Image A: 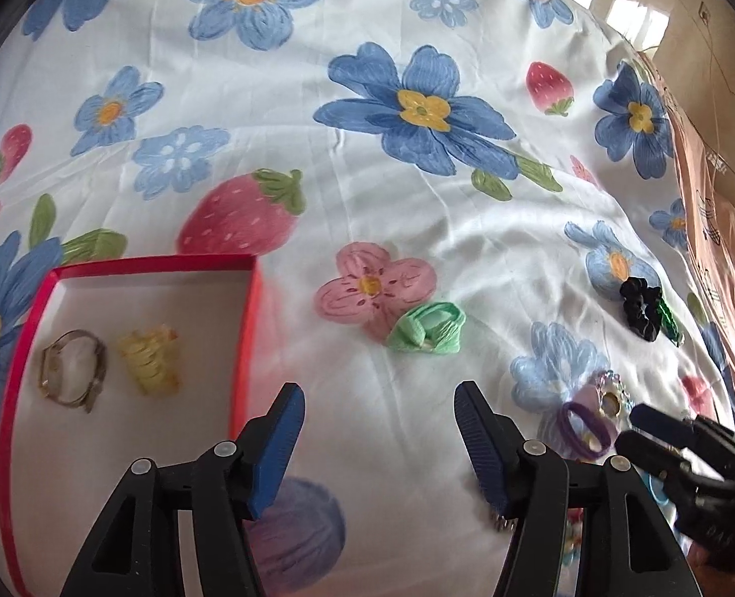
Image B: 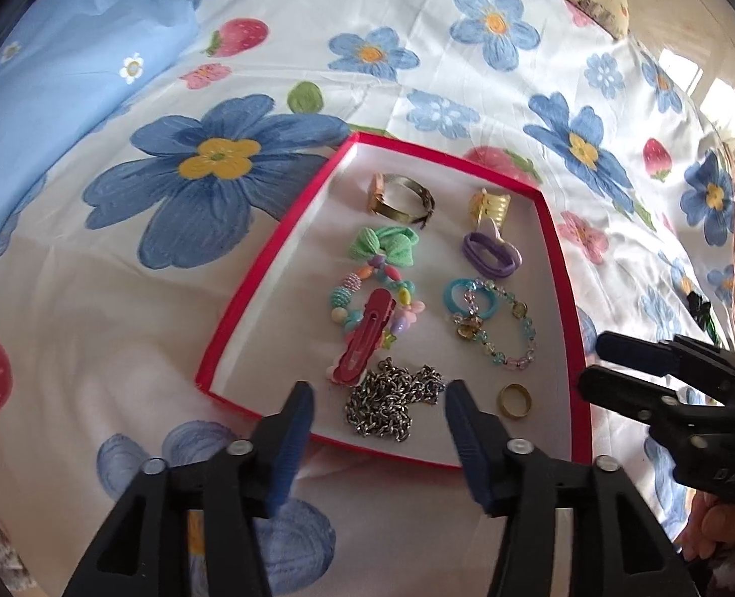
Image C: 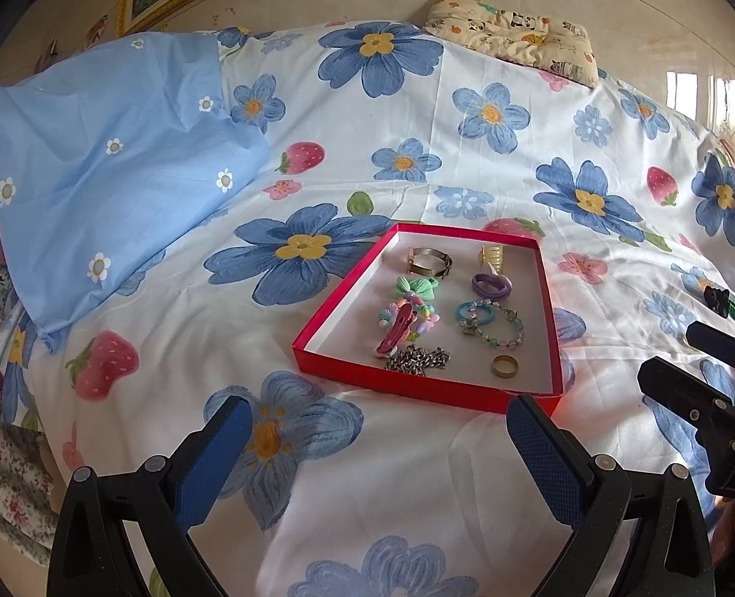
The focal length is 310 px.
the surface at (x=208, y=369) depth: 12 inches
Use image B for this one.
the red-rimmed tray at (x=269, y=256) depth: 8 inches
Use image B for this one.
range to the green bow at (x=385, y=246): 9 inches
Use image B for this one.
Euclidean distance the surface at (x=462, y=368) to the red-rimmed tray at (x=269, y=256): 6 inches
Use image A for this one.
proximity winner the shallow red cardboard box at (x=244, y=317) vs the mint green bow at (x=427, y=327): the shallow red cardboard box
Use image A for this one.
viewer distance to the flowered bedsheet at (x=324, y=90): 14 inches
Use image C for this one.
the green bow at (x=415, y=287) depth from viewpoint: 15 inches
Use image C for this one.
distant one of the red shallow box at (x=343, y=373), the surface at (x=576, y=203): the surface at (x=576, y=203)
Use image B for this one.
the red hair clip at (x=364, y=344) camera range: 7 inches
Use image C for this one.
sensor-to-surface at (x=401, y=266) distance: 17 inches
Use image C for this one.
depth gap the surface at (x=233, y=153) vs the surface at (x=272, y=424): 16 inches
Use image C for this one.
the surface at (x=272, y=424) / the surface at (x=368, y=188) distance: 21 inches
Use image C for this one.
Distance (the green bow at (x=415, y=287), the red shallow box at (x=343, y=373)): 6 inches
